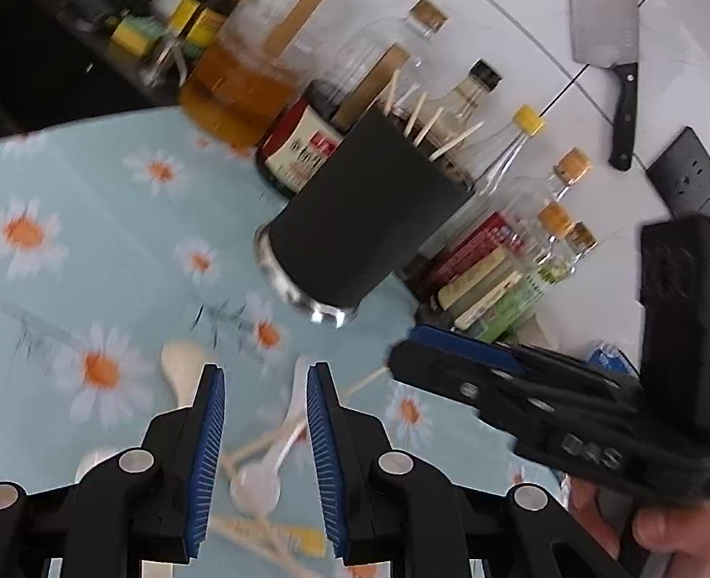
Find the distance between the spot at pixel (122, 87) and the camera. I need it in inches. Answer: About 16.5 in.
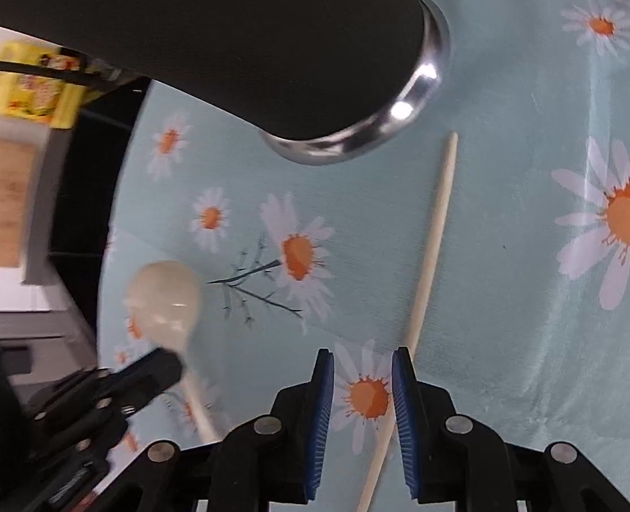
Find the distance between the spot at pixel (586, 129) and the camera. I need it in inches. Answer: About 3.8 in.
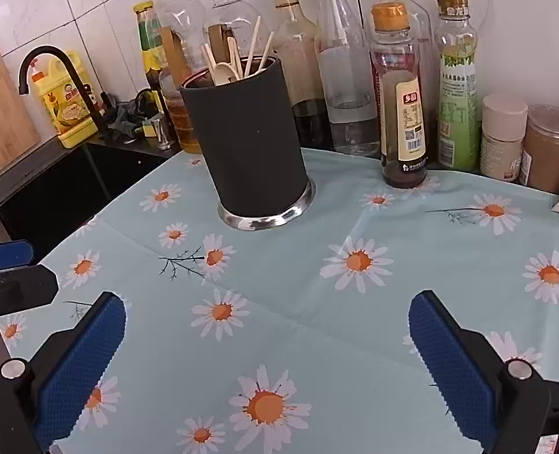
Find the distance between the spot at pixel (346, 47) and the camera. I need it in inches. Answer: About 14.3 in.
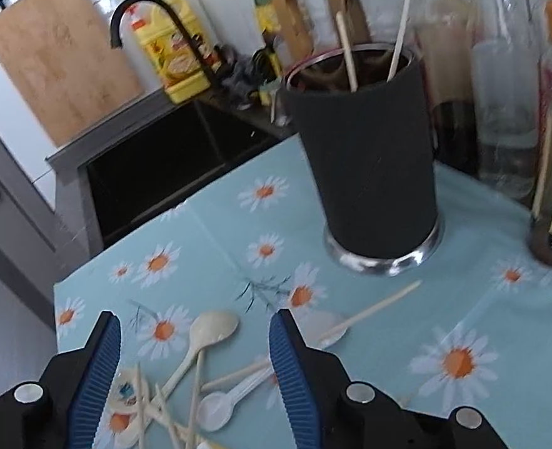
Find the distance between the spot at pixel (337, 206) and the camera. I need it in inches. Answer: About 12.1 in.
